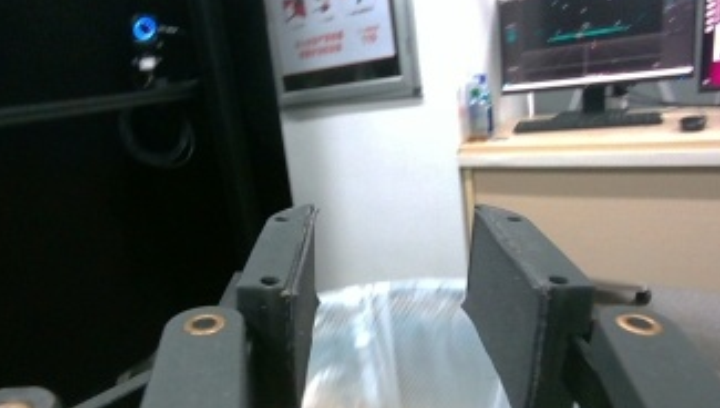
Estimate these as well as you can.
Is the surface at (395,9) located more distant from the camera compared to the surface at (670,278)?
Yes.
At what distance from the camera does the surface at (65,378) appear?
About 1.44 m.
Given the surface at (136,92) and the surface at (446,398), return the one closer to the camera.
The surface at (446,398).
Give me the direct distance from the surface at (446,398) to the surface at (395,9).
About 1.44 m.
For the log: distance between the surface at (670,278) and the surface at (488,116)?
About 0.73 m.
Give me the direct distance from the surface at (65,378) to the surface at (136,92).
About 0.91 m.
